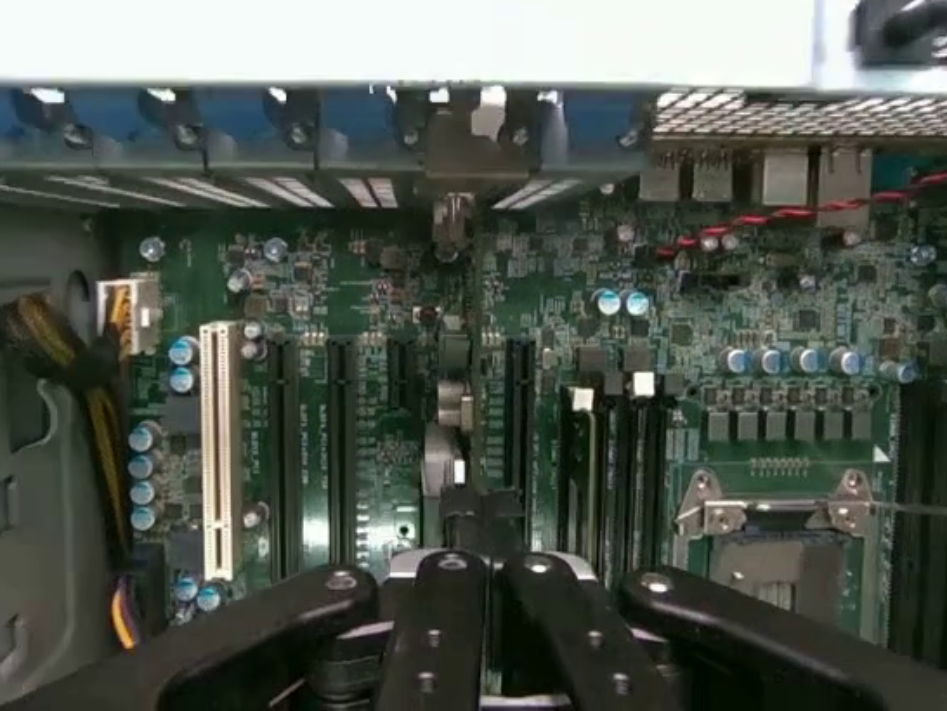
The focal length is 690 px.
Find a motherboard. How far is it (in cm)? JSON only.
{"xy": [684, 408], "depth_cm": 24.3}
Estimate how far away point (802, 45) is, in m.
0.09
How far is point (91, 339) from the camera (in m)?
0.22
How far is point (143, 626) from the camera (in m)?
0.21
